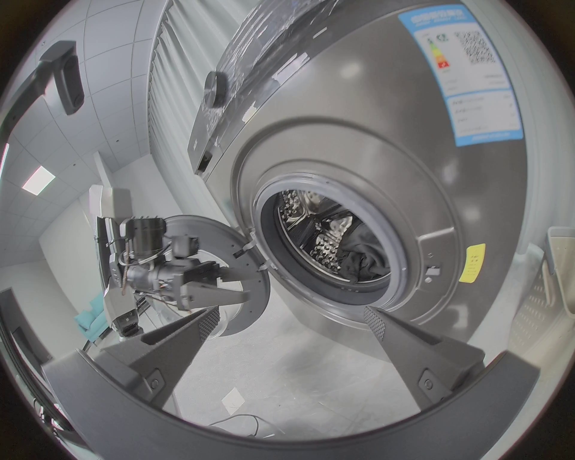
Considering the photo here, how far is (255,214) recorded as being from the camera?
33.2cm

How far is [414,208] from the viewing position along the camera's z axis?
0.130m

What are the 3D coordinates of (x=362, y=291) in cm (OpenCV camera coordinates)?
(17.7, 14.8, 33.6)

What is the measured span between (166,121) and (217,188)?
1.973 metres

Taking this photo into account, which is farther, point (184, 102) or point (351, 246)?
point (184, 102)

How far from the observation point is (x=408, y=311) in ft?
0.662

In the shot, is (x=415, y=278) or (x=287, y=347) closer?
(x=415, y=278)

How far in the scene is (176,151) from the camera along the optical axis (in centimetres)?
155.4

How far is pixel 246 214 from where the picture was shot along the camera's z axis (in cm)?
37.4

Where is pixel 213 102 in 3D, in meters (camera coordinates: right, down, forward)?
(-0.108, -0.185, 0.173)

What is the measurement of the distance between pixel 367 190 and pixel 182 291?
24.1 cm

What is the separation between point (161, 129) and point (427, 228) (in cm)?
270.7

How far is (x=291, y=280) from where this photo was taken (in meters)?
0.409

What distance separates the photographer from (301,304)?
19.17 inches

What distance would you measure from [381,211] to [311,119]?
12.5 centimetres

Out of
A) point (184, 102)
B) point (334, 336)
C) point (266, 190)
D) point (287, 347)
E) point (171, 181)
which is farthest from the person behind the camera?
point (171, 181)

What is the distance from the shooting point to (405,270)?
6.60 inches

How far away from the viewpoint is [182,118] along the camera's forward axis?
1.091 m

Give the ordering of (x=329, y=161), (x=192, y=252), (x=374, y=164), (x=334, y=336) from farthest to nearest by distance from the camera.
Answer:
(x=334, y=336), (x=192, y=252), (x=329, y=161), (x=374, y=164)

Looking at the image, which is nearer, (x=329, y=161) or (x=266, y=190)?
(x=329, y=161)

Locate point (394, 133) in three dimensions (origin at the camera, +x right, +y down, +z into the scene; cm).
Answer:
(8.9, -8.1, 10.2)

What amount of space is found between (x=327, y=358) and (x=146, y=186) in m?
3.834

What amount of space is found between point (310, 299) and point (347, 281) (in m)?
0.112
